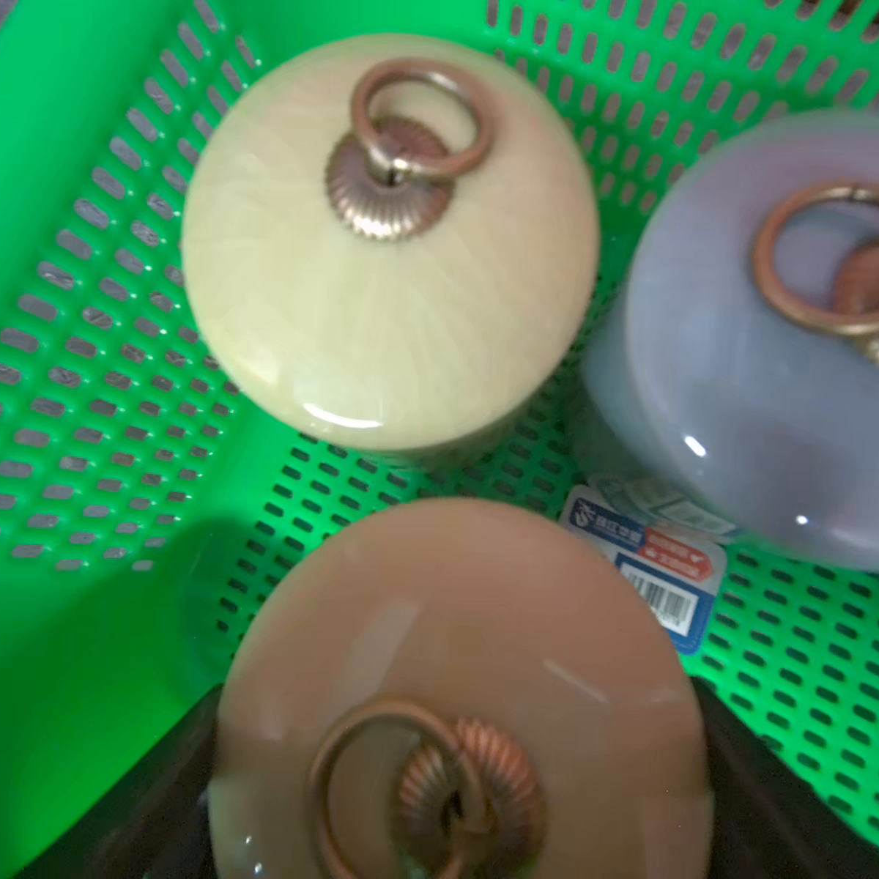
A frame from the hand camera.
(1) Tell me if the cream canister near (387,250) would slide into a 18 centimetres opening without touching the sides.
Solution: Yep.
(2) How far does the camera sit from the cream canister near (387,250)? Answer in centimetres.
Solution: 8.2
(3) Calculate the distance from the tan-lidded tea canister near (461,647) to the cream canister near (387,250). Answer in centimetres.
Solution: 5.9
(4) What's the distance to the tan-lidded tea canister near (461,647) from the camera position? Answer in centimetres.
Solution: 6.7
